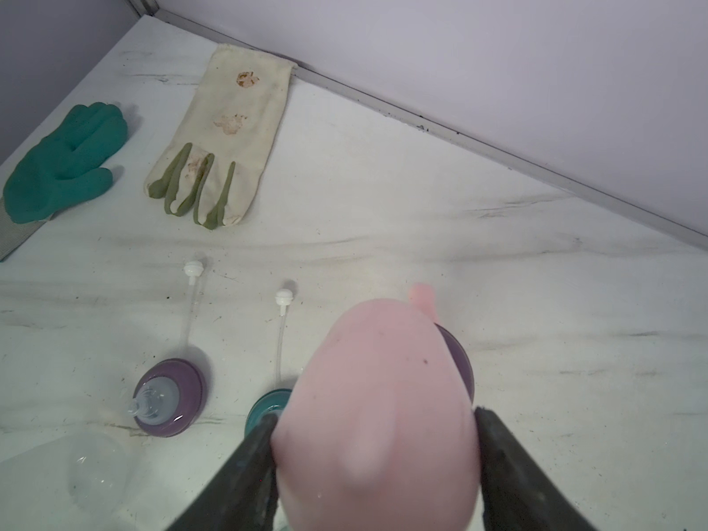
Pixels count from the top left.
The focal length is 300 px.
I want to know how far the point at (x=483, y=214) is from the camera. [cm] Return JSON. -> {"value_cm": 34.0}
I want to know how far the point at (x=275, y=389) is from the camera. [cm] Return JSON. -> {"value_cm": 31.5}
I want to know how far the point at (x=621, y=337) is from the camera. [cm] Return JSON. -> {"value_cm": 28.7}
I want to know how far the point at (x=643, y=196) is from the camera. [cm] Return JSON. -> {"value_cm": 32.1}
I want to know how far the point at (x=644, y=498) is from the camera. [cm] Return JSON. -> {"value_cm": 25.0}
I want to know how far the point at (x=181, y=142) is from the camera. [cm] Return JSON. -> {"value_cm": 40.8}
